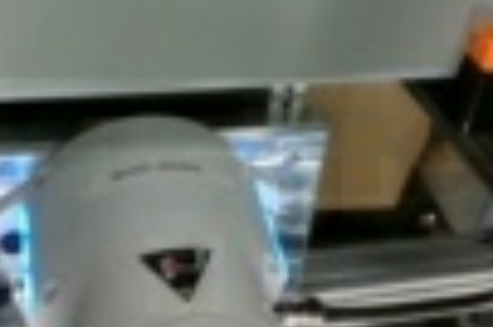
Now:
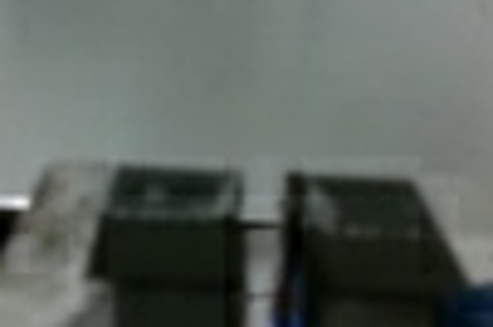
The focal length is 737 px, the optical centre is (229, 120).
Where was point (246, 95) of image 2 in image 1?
out of view
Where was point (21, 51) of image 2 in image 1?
out of view
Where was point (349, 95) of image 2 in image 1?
out of view
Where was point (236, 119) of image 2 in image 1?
[84, 6]
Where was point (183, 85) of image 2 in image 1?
out of view
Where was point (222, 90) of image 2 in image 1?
out of view
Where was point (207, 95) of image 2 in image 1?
out of view
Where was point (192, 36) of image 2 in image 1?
out of view
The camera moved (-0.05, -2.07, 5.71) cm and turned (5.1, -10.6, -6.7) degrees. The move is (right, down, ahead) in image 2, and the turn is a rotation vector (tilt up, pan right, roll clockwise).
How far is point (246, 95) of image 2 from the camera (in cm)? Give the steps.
In image 1: out of view, so can't triangulate
Depth by eye ≈ 23.0 cm
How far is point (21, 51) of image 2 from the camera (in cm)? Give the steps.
In image 1: out of view, so can't triangulate
Depth by eye ≈ 22.3 cm
